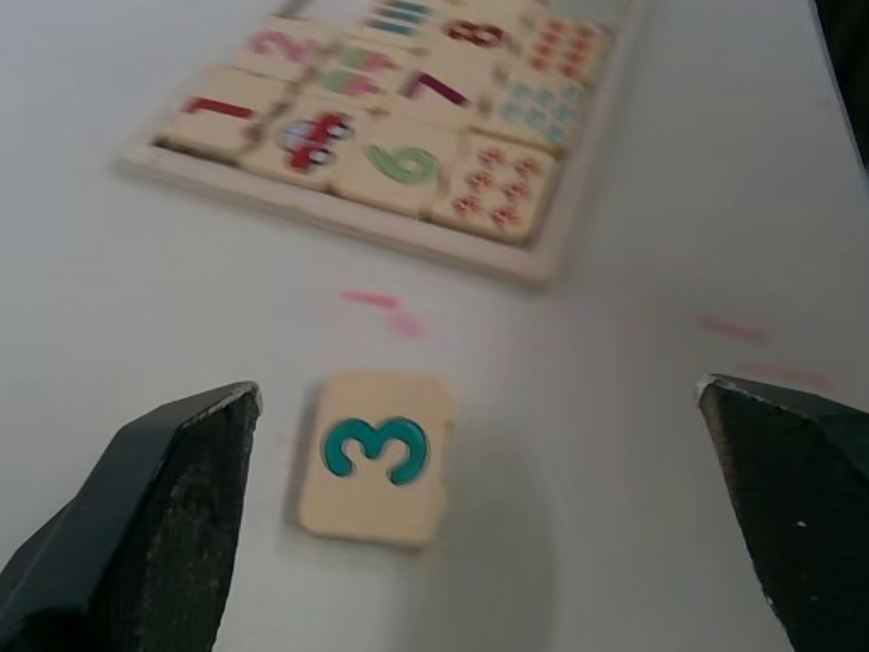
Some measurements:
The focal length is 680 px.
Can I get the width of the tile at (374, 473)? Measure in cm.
2.8 centimetres.
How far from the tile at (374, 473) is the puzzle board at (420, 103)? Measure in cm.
11.9 centimetres.
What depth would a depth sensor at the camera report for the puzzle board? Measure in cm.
20.3 centimetres.
